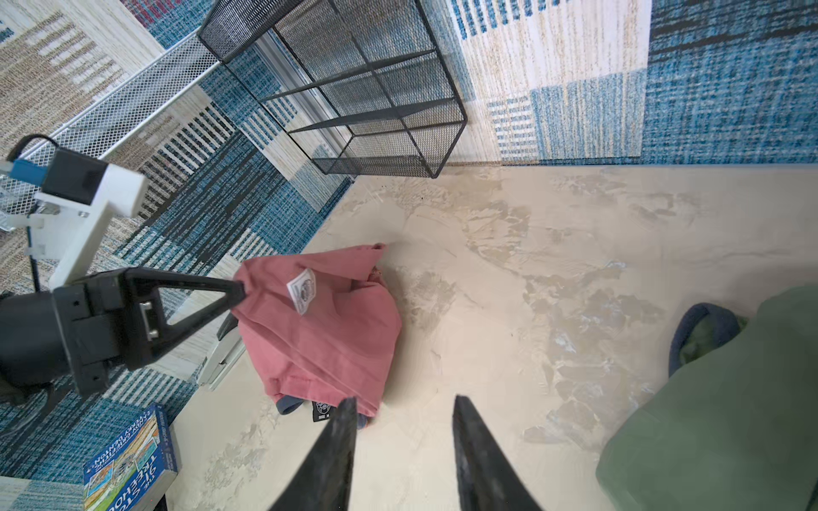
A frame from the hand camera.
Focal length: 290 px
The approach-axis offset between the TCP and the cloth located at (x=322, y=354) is 17 centimetres.
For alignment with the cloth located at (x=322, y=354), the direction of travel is left.
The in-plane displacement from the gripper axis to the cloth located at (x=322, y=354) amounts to 8 centimetres left and 14 centimetres down.
